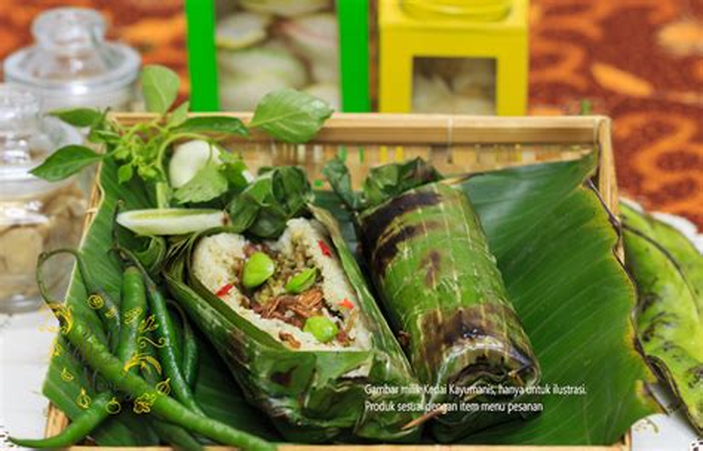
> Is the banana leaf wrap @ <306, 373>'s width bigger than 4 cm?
Yes
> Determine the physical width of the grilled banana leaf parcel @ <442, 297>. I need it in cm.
Maybe 6.4 cm.
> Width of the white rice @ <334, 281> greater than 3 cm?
Yes
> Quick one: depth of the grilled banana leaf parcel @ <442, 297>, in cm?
Roughly 98.1 cm.
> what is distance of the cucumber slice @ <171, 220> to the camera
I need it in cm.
It's 103.6 cm away.
